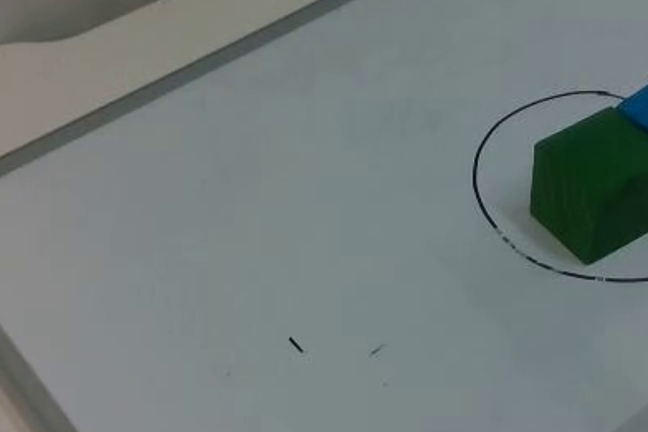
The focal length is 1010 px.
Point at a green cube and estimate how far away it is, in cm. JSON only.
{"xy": [604, 172], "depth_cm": 49.4}
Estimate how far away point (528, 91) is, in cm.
62.3
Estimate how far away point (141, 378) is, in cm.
49.7
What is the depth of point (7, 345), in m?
0.52
